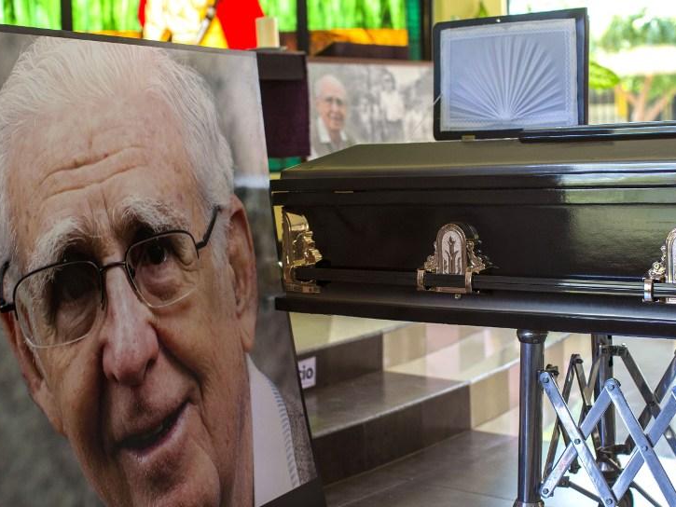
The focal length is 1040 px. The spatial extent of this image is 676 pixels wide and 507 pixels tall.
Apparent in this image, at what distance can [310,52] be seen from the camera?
5823 millimetres

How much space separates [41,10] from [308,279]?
2.91m

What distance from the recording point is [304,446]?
97.0 inches

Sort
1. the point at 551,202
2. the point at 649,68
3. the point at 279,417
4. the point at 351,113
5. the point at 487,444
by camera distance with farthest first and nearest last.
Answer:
1. the point at 649,68
2. the point at 351,113
3. the point at 487,444
4. the point at 279,417
5. the point at 551,202

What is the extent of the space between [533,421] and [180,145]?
0.92 metres

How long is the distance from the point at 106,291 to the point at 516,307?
789 mm

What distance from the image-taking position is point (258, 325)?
2.40 m

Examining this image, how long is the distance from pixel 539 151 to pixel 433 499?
130cm

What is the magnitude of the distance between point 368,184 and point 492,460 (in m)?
1.45

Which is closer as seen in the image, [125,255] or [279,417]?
[125,255]

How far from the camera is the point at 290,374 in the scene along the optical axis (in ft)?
8.14

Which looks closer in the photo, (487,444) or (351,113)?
(487,444)

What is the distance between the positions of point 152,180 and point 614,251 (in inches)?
35.7

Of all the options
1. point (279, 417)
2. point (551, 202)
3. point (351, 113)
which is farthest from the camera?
point (351, 113)

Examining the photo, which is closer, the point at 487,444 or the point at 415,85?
the point at 487,444

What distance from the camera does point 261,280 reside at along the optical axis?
7.94 ft

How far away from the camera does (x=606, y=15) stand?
7.89 meters

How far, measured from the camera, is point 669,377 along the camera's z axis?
217 centimetres

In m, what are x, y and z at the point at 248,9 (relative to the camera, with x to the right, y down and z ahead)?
(-0.43, -1.16, 4.95)

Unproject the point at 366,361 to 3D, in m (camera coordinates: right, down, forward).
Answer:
(0.11, 0.39, 3.80)

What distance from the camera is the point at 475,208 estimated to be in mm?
2072

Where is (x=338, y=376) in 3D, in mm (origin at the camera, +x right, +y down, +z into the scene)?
(0, 433, 3633)

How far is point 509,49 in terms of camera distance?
7.84 ft
